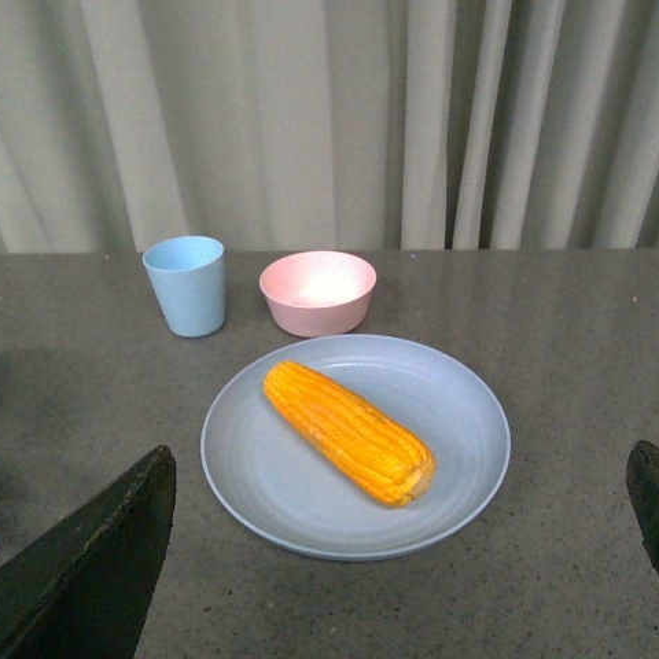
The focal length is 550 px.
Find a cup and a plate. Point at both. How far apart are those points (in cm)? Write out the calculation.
Cup: pixel (186, 284), depth ≈ 50.4 cm
Plate: pixel (258, 467), depth ≈ 39.1 cm
Offset across the image ≈ 16.6 cm
Depth offset = 50.4 − 39.1 = 11.3 cm
Total distance = √(offset across the image² + depth offset²) = √(16.6² + 11.3²) = 20.1 cm
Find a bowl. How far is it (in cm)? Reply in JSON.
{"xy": [317, 291], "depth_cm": 60.6}
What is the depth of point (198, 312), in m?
0.53
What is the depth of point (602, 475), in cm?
39.4
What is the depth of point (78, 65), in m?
0.61
